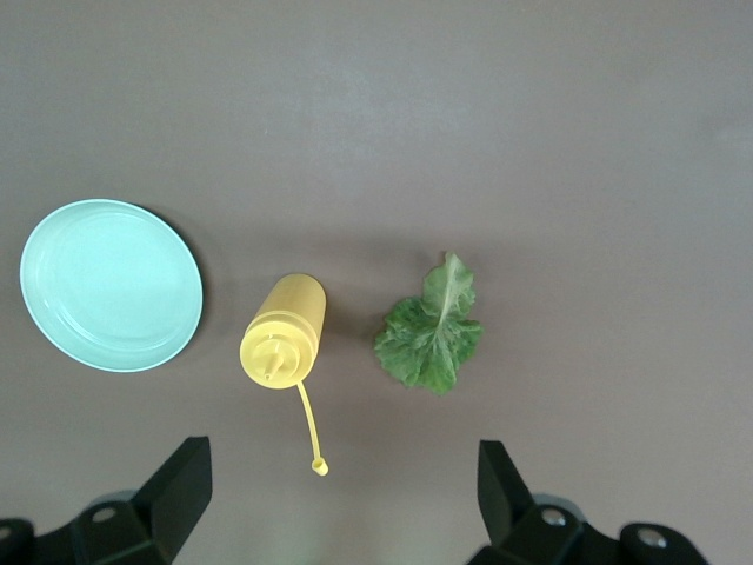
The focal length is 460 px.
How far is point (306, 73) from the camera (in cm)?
47.4
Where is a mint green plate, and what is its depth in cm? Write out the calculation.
Position in the image: (111, 279)
Endpoints: (45, 218), (178, 351)
Apparent size = sqrt((178 - 45)^2 + (351 - 218)^2) = 188 px
True size ≈ 19.9 cm
Distance from the camera = focal length * true size / apparent size = 460 * 19.9 / 188 = 48.7 cm
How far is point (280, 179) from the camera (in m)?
0.501
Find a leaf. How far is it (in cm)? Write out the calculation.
Position in the image: (427, 338)
Endpoints: (398, 379), (472, 286)
Apparent size = sqrt((472 - 398)^2 + (379 - 286)^2) = 119 px
True size ≈ 14.3 cm
Distance from the camera = focal length * true size / apparent size = 460 * 14.3 / 119 = 55.3 cm
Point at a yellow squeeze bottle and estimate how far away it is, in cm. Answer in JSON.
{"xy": [280, 340], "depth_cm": 36.8}
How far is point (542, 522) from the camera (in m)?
0.102
